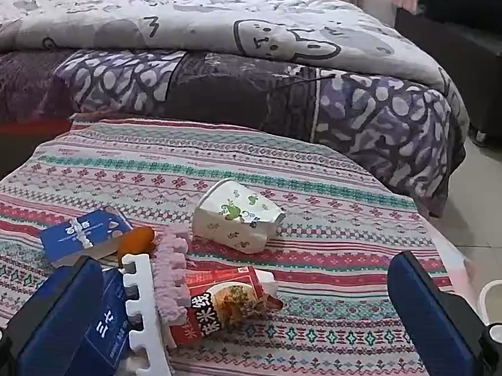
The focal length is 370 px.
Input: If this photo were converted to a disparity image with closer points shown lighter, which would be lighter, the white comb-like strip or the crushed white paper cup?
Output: The white comb-like strip
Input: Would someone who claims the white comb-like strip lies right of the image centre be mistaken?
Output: Yes
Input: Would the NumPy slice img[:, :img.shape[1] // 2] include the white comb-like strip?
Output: Yes
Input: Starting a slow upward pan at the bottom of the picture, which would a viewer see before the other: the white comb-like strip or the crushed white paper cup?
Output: The white comb-like strip
